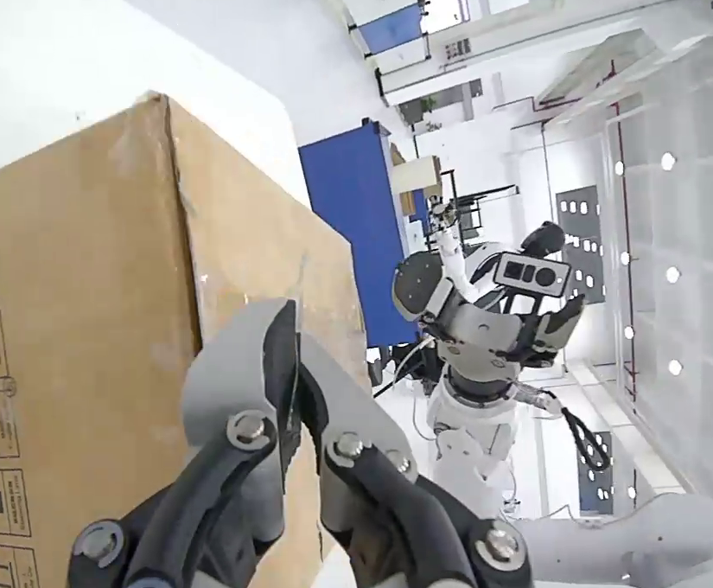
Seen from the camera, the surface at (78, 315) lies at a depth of 16.4 centimeters.
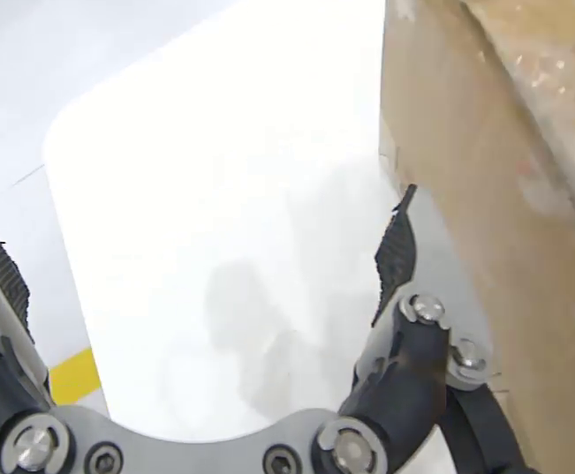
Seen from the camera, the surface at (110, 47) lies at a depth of 130.2 centimeters.
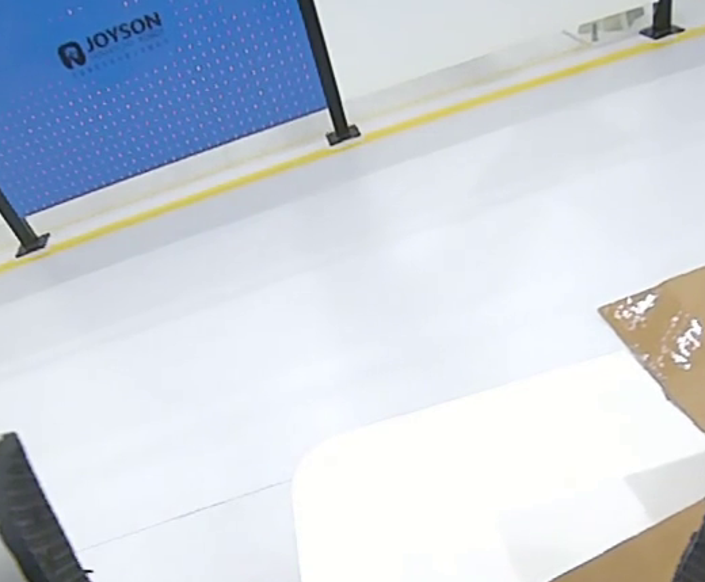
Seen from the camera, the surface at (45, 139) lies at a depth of 276.2 centimeters.
